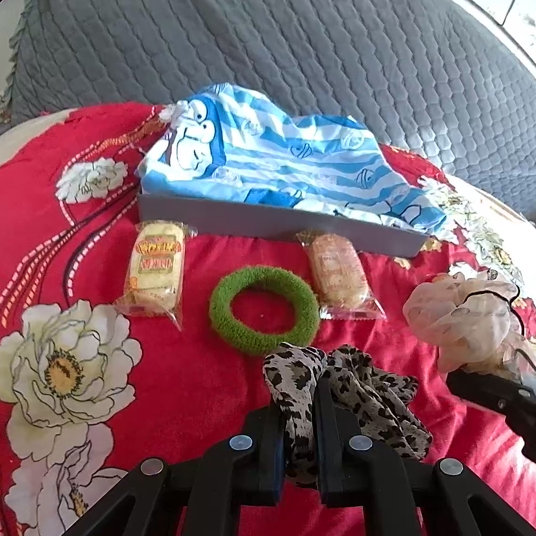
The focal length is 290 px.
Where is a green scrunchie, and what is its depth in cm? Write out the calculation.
Location: (275, 279)
Opposite edges: (211, 320), (315, 297)
Apparent size = sqrt((315 - 211)**2 + (320 - 297)**2) = 107 px
Actual size ~ 7.5 cm
Depth = focal length * actual size / apparent size = 290 * 7.5 / 107 = 20.3 cm
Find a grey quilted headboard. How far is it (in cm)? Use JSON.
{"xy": [463, 112], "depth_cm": 61.4}
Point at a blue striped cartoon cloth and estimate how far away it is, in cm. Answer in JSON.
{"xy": [228, 144], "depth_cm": 36.1}
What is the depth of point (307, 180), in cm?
35.1
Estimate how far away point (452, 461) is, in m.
0.066
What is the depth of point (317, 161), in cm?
40.0
